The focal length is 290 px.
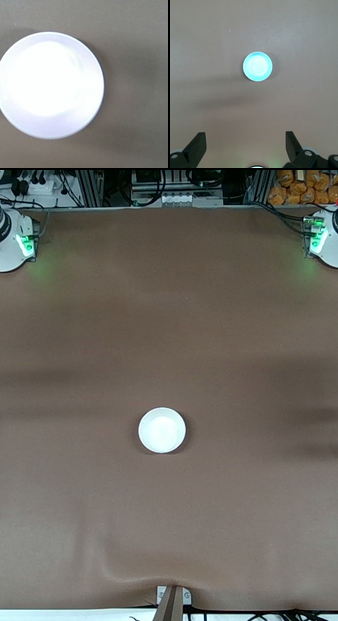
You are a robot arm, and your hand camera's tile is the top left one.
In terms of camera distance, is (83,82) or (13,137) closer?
(83,82)

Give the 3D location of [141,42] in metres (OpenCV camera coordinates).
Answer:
(0.068, -0.049, 0.359)

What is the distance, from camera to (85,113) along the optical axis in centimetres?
34.8

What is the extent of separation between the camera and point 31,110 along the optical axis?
0.347 m

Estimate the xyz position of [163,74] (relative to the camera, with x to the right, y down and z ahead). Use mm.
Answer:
(96, -11, 369)

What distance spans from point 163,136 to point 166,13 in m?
0.152

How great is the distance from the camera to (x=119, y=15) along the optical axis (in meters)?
0.350

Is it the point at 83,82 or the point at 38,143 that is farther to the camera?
the point at 38,143

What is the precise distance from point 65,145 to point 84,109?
6.3cm

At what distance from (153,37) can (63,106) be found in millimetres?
134

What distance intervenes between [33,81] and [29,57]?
0.096ft

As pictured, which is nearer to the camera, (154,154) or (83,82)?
(83,82)

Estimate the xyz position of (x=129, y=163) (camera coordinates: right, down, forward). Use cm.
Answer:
(6.0, 10.6, 38.9)

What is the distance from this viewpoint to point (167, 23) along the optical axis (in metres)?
0.357

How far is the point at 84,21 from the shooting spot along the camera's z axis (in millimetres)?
349

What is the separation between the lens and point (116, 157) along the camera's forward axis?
0.386 m

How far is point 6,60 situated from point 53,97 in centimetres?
7.1

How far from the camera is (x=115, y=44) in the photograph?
35.7cm

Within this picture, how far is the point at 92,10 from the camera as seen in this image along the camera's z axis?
0.347 m

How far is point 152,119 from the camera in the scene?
379mm

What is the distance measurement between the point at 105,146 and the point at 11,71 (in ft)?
0.511
